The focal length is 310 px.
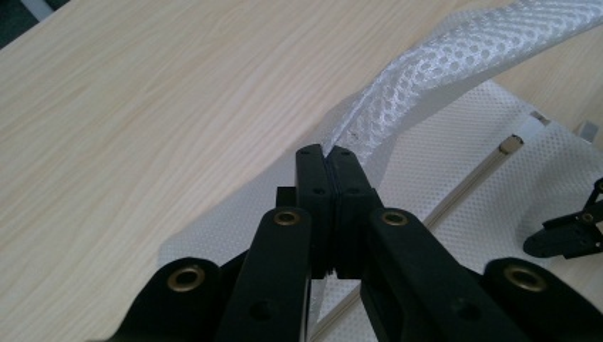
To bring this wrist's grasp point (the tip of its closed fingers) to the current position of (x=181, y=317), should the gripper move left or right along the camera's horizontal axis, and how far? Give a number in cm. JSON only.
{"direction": "left", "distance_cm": 3.0}

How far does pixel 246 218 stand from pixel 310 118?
10.6cm

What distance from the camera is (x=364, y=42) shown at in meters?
0.310

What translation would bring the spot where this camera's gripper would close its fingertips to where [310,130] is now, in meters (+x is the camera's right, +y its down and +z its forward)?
(-0.002, -0.039, 0.168)

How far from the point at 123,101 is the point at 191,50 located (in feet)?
0.278

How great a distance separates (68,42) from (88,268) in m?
0.245

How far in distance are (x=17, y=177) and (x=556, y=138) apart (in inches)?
18.93

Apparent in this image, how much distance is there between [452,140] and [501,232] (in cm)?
8.4

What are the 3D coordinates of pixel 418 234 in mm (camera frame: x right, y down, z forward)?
(27, 14, 70)

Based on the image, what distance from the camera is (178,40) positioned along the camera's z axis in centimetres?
32.2

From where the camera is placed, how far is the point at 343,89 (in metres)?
0.292

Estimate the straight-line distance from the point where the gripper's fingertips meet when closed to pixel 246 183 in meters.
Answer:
0.165

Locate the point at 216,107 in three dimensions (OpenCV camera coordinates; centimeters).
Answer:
(-8.0, -6.0, 29.2)

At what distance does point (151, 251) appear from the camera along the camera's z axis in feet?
0.821

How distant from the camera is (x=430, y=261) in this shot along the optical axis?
6.1cm

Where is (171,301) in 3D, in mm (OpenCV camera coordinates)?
(-23, 23, 55)

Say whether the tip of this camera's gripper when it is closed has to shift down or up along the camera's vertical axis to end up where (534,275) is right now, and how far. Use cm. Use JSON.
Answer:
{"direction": "down", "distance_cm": 1.8}

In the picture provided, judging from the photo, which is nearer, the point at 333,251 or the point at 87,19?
the point at 333,251

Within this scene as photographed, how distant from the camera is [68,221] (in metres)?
0.262

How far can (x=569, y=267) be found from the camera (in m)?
0.231

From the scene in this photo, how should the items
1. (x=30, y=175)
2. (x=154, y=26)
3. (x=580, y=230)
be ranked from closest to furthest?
(x=580, y=230) < (x=30, y=175) < (x=154, y=26)

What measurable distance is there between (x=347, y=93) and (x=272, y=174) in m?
0.105

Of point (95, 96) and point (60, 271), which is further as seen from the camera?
point (95, 96)

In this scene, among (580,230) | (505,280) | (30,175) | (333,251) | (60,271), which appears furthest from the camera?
(30,175)

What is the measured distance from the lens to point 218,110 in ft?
0.956

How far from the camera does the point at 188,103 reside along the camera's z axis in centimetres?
29.5

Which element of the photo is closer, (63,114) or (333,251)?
(333,251)
